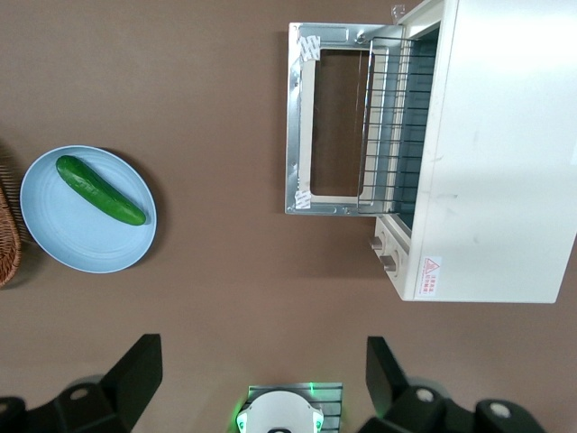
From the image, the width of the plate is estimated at 23cm.
